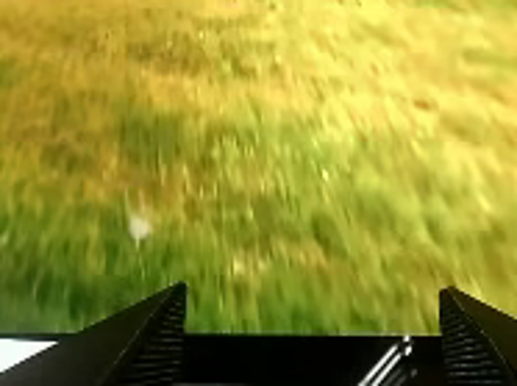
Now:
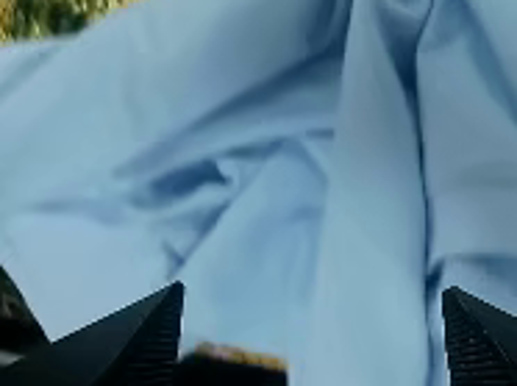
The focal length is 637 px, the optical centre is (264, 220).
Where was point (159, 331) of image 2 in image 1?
on the gripper
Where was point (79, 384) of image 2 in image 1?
on the gripper
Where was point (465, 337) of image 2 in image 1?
on the gripper
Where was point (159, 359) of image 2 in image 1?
on the gripper
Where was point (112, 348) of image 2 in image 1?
on the gripper
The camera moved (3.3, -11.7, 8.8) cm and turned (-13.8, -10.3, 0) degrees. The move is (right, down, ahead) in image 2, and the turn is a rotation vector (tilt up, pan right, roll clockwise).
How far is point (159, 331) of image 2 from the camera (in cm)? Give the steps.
In image 1: it moves with the camera, so can't triangulate
Depth by eye ≈ 16.4 cm
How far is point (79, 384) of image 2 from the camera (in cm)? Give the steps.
In image 1: it moves with the camera, so can't triangulate
Depth by eye ≈ 12.1 cm
